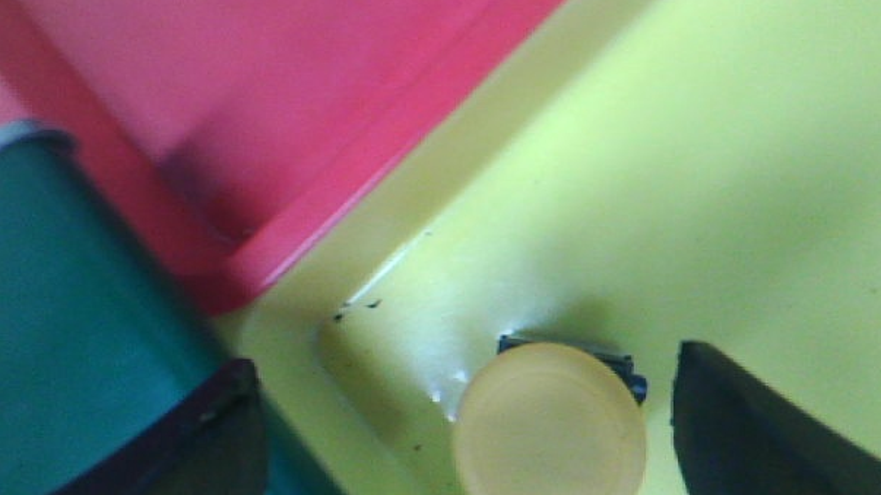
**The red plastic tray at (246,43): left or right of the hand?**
left

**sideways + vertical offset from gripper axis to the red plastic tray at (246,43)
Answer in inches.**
left by 3.1 inches, up by 1.5 inches

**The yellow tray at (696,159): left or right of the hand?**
right

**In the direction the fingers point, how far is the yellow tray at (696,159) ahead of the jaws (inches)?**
about 4.4 inches

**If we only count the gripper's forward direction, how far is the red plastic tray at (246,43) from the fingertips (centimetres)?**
about 15.4 centimetres

